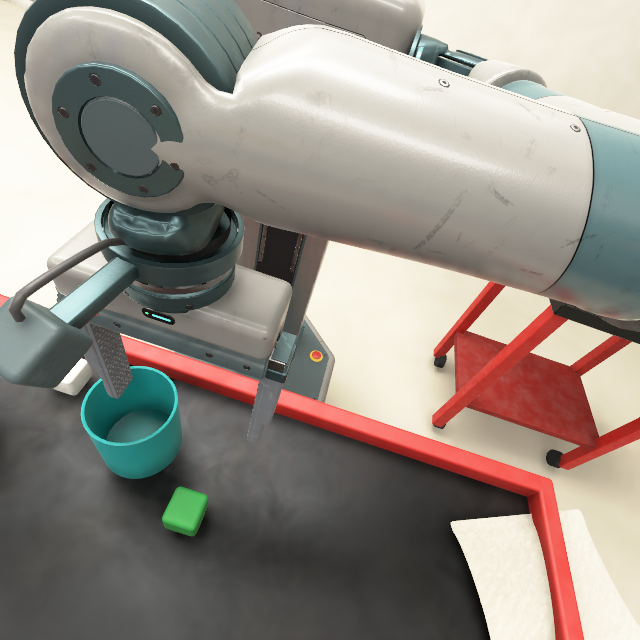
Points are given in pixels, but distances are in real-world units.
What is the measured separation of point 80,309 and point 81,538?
1.135 feet

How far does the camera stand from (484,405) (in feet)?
4.494

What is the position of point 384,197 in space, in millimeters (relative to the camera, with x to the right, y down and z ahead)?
(22, -43, 127)

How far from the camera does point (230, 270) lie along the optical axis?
0.199 m

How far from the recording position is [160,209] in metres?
0.140

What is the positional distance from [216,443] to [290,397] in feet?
0.352

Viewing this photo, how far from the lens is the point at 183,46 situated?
104 millimetres

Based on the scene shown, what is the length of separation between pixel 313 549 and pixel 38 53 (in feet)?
1.490

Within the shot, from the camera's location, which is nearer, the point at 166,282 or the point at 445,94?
the point at 445,94

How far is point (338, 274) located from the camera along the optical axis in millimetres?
2029

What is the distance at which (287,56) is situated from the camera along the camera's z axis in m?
0.112

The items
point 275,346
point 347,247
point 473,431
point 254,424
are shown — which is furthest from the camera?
point 347,247

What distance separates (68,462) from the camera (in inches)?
15.88

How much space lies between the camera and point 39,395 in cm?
44.0

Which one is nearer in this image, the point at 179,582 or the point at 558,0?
the point at 179,582

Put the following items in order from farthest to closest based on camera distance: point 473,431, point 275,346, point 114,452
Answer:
point 473,431 → point 114,452 → point 275,346

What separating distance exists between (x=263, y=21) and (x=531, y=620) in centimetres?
77.3

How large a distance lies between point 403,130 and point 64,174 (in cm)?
249.4

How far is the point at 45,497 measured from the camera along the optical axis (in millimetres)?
379

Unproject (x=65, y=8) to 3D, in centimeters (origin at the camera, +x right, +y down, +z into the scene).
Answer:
(-6.9, -8.5, 9.9)

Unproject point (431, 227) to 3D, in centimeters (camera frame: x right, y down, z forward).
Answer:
(4.1, -3.4, 13.5)

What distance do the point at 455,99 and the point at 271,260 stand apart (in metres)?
0.911

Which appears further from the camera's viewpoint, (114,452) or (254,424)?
(114,452)
